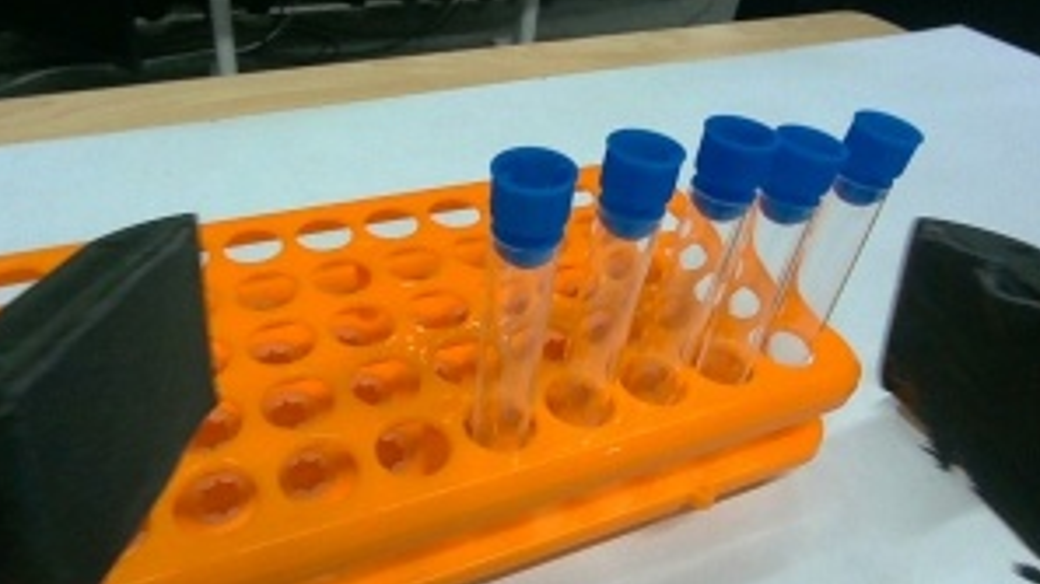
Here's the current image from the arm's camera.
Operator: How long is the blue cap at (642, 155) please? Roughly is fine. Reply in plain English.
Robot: I'd put the blue cap at (642, 155) at 2 cm.
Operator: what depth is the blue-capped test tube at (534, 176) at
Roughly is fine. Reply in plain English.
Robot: 15 cm from the camera.
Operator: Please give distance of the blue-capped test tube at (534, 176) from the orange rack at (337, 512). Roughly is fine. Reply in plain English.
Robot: roughly 9 cm
